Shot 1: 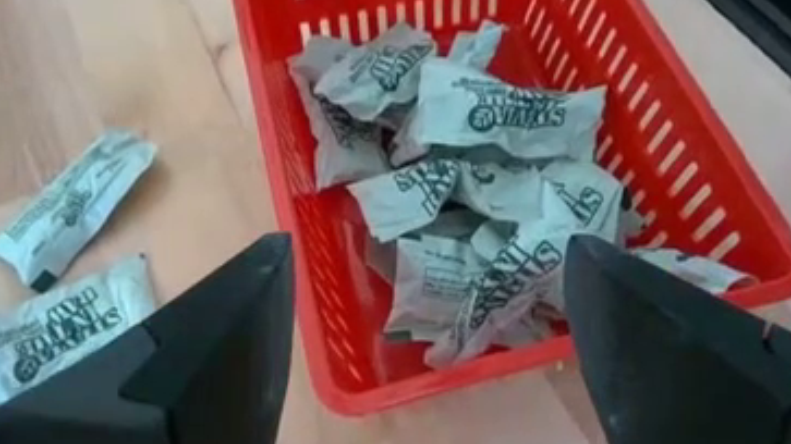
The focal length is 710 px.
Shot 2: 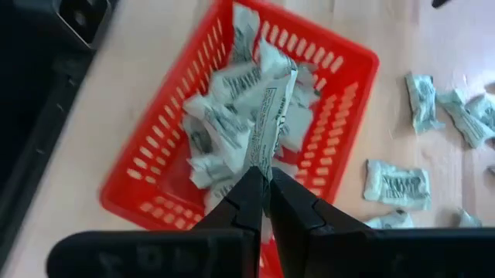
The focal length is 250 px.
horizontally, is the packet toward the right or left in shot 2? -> Right
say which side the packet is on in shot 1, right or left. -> Left
